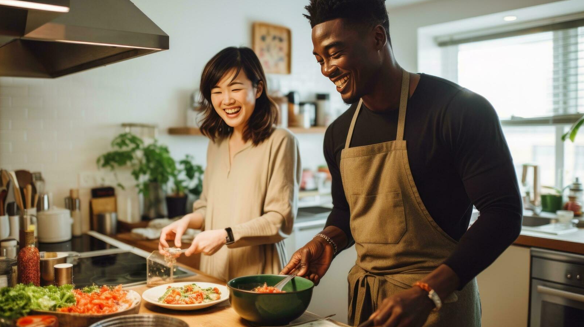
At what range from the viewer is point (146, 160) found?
299 centimetres

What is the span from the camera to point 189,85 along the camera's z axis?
336 centimetres

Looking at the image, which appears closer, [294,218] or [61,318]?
[61,318]

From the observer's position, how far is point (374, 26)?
1332mm

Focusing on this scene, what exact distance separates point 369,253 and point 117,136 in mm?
2102

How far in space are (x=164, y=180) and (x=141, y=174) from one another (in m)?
0.18

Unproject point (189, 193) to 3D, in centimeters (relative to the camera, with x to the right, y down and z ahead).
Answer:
(-70, 21, 329)

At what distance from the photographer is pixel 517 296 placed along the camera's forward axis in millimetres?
2639

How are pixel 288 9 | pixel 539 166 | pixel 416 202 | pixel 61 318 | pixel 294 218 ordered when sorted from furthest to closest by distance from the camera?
pixel 288 9 → pixel 539 166 → pixel 294 218 → pixel 416 202 → pixel 61 318

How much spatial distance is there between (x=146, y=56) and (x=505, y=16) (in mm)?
2615

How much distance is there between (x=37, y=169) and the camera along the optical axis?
273 cm

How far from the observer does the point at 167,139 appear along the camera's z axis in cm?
328

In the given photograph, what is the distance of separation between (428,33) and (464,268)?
3450 mm

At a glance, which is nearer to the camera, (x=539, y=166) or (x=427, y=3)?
(x=539, y=166)

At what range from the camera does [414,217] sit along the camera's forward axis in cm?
133

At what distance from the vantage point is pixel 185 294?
1406 mm

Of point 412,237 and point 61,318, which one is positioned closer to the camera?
point 61,318

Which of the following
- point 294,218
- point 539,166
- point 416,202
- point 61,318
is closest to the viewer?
point 61,318

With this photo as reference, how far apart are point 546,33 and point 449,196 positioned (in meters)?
2.92

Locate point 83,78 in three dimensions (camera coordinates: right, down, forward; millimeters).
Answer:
(-1250, -509, 2877)

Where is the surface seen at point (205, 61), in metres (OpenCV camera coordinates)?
(-0.61, -0.72, 3.42)

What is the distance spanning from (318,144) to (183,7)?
169cm

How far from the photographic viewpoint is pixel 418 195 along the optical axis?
1333 mm
